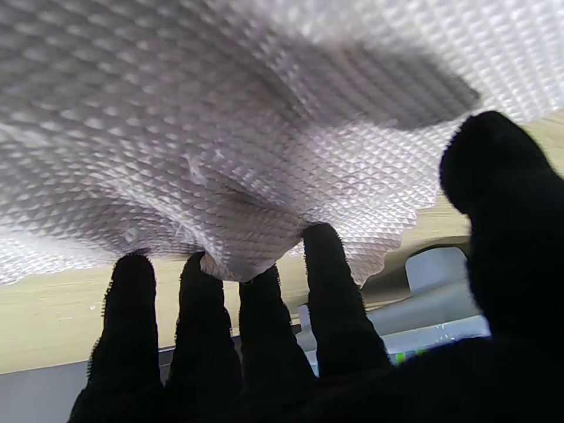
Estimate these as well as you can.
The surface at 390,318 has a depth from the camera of 27.4cm.
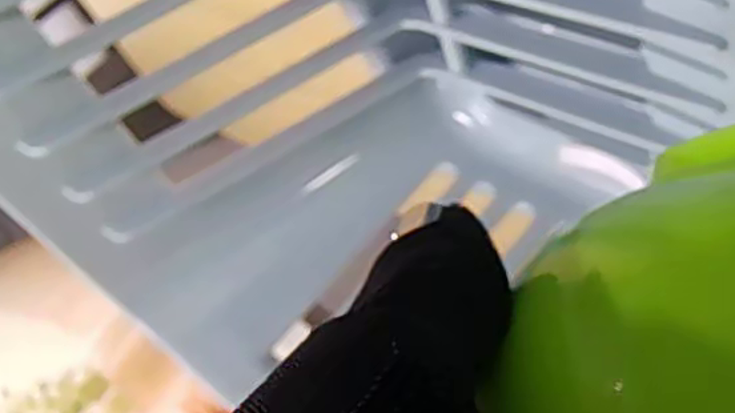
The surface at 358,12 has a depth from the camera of 27.3cm.
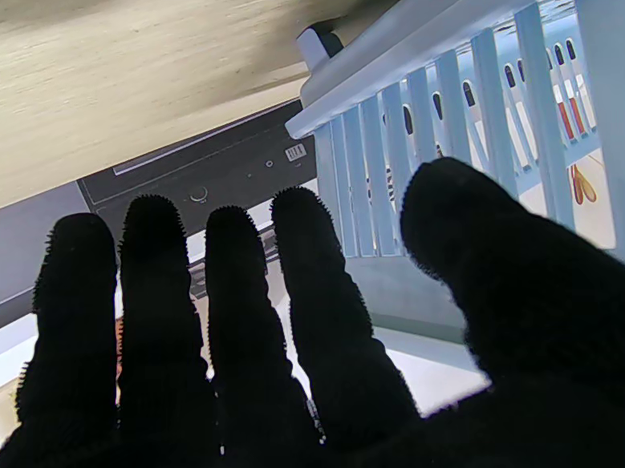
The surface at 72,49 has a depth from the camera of 18.0cm.
